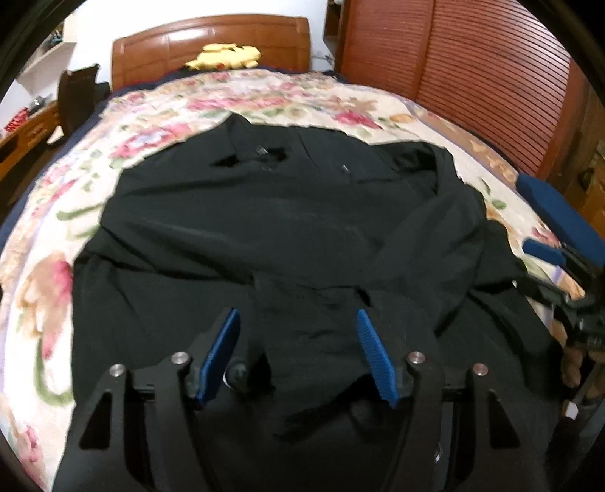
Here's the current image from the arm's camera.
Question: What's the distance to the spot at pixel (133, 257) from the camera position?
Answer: 17.5 centimetres.

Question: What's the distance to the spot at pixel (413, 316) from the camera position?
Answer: 14.2 centimetres.

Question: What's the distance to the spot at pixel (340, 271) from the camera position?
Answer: 17.9 centimetres.

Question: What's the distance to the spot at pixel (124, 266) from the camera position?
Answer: 17.3 centimetres.

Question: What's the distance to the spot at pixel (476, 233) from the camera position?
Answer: 16.7 centimetres.

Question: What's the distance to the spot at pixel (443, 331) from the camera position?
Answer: 15.2 centimetres.

